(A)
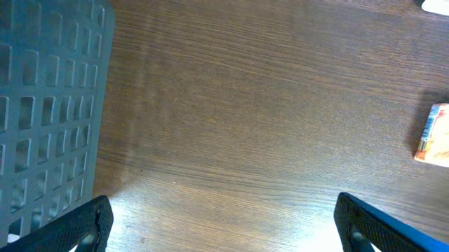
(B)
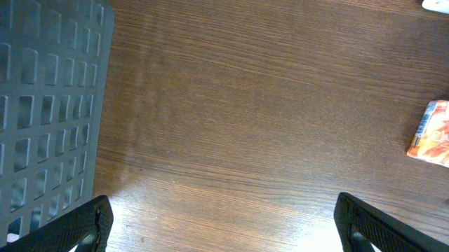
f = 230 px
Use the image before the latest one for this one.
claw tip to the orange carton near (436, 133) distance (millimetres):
317
